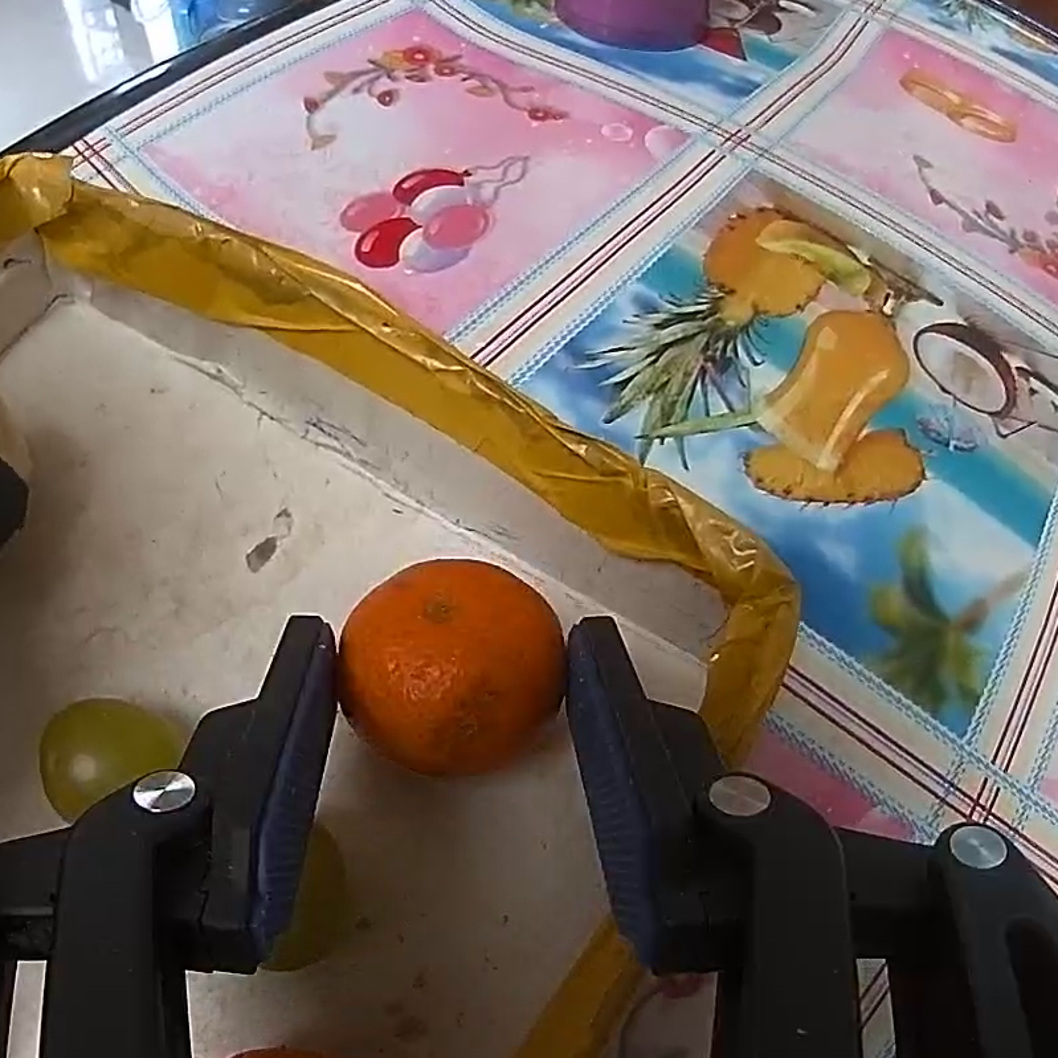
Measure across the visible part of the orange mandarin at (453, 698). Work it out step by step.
Physical size: about 3.2 cm
Edge pixels: (453, 559), (453, 776)
Size in the image = 776 - 559 = 217 px
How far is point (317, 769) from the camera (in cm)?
9.5
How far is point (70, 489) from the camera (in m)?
0.160
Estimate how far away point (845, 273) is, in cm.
20.2
